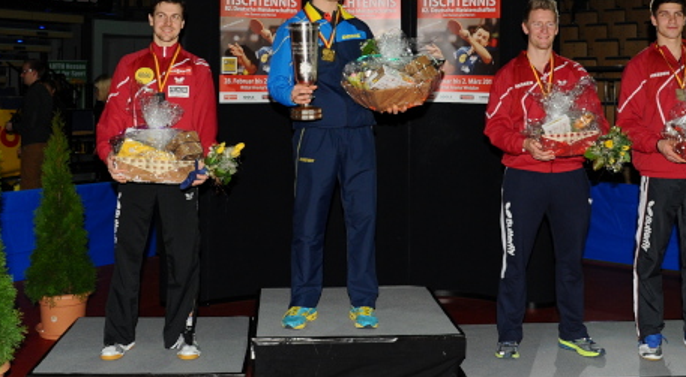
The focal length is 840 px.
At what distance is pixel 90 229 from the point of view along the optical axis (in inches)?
273

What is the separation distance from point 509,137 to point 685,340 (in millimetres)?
1496

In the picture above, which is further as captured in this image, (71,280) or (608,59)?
(608,59)

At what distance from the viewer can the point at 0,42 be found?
15.8m

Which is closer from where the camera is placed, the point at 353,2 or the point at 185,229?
the point at 185,229

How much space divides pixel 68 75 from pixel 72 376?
1218cm

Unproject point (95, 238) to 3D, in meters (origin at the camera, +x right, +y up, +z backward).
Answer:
(-2.03, -0.41, -7.03)

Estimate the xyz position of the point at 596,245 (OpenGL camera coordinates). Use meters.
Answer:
(2.26, -0.51, -7.42)

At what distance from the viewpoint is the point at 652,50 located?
13.7 ft

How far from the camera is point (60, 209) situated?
5.07 meters

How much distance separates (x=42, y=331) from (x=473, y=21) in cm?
338

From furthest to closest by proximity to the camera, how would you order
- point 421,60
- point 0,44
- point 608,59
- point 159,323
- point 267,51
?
point 0,44 → point 608,59 → point 267,51 → point 159,323 → point 421,60

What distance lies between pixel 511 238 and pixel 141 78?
193cm

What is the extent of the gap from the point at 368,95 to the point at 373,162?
1.45ft

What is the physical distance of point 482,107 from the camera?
577 centimetres

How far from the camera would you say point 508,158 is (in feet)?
13.6

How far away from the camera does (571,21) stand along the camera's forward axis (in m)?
13.9

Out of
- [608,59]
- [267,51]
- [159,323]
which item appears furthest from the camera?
[608,59]

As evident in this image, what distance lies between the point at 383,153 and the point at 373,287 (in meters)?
1.94

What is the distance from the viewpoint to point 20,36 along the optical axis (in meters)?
15.9

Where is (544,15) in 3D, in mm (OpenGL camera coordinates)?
(984, 845, -4069)

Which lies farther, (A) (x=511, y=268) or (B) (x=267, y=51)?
(B) (x=267, y=51)

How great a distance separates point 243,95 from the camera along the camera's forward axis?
5648mm
